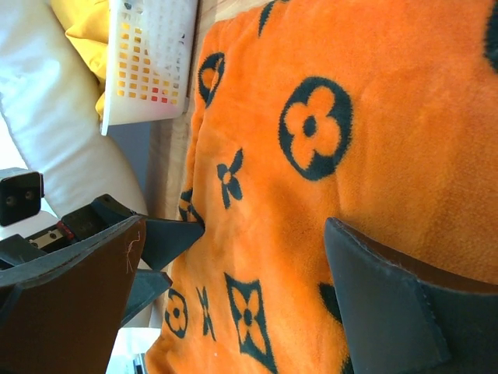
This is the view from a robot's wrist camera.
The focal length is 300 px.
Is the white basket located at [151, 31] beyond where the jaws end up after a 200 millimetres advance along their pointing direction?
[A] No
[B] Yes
B
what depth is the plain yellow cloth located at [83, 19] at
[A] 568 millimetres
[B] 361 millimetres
B
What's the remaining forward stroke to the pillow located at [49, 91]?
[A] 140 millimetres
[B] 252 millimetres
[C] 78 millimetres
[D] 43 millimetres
B
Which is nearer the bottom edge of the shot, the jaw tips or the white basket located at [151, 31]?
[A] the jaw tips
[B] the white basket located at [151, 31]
A
